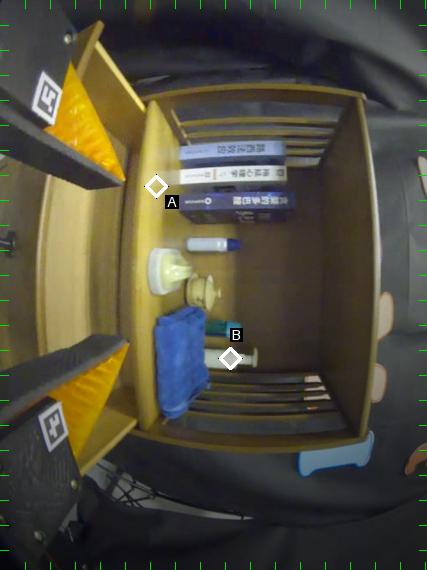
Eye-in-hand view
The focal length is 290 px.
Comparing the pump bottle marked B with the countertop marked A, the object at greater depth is the pump bottle.
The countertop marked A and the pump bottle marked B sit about 41.5 cm from each other.
